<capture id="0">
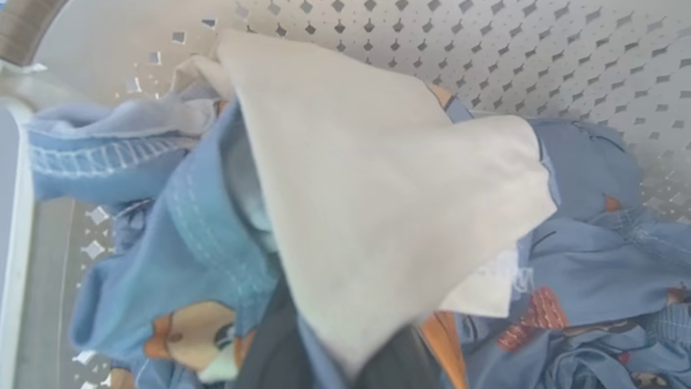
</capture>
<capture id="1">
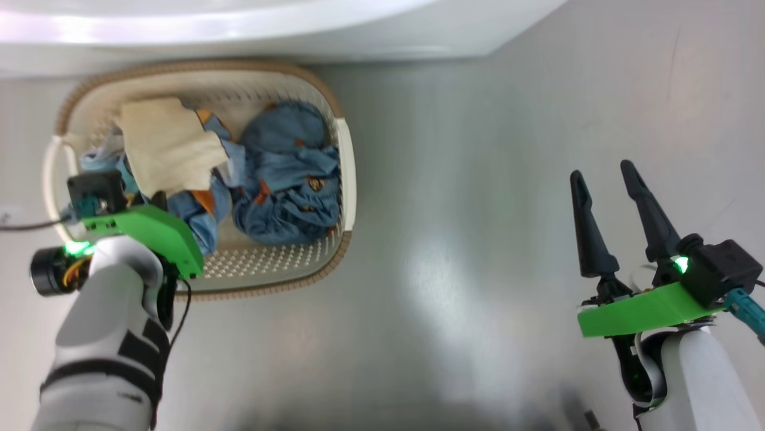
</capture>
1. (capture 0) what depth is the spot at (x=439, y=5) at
As far as I can tell, the spot at (x=439, y=5) is 6.7 inches from the camera.
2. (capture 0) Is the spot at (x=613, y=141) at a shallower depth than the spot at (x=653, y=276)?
No
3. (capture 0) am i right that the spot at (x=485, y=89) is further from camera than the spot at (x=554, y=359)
Yes
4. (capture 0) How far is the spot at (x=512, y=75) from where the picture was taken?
The distance between the lens and the spot at (x=512, y=75) is 8.7 inches.
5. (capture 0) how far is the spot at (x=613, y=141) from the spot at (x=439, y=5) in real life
The actual distance between the spot at (x=439, y=5) and the spot at (x=613, y=141) is close to 5.4 inches.
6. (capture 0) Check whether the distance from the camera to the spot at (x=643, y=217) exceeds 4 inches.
Yes
